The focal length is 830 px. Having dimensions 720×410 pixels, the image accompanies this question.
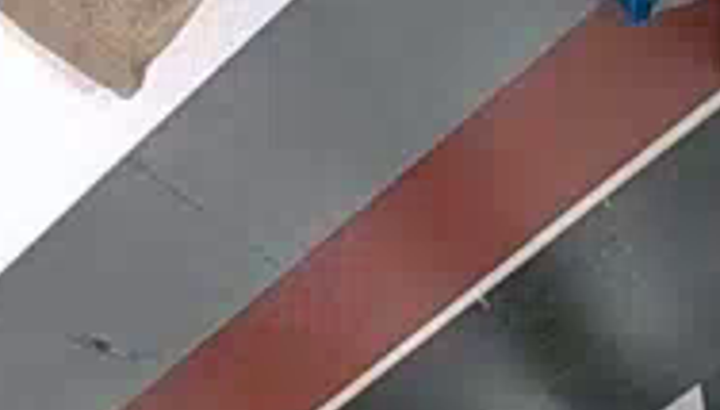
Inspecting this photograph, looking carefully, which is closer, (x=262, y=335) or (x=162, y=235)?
(x=162, y=235)

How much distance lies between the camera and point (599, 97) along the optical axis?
2407 millimetres

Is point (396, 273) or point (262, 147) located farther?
point (396, 273)

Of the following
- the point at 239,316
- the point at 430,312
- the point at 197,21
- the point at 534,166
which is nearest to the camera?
the point at 197,21

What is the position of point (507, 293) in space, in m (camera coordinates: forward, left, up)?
(3.031, -0.498, -0.311)

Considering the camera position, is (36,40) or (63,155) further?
(63,155)

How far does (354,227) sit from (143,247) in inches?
24.35

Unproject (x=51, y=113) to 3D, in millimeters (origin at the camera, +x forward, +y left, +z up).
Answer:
(349, 135, 41)

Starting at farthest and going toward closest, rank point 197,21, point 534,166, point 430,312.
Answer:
point 430,312 → point 534,166 → point 197,21

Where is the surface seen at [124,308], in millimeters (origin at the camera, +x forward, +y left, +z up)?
(1835, 538, -236)

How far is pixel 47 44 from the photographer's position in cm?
31.6

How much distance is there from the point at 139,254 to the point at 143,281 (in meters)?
0.095

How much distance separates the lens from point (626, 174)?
9.429ft

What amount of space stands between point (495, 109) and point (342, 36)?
636mm

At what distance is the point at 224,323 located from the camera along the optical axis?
2125 mm

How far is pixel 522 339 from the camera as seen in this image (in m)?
3.482

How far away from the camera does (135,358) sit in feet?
6.582

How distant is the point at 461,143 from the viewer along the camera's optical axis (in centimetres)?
217.7

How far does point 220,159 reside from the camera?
1.677m

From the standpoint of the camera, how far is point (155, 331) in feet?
6.463

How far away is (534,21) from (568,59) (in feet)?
0.801

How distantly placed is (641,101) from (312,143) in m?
1.173

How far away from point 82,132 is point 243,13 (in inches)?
3.58
